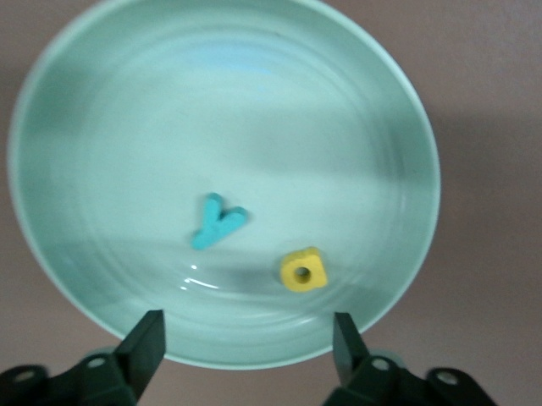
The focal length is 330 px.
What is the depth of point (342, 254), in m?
0.184
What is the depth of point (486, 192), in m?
0.175
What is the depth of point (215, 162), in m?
0.165
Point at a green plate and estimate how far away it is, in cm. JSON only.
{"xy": [268, 105], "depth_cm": 15.2}
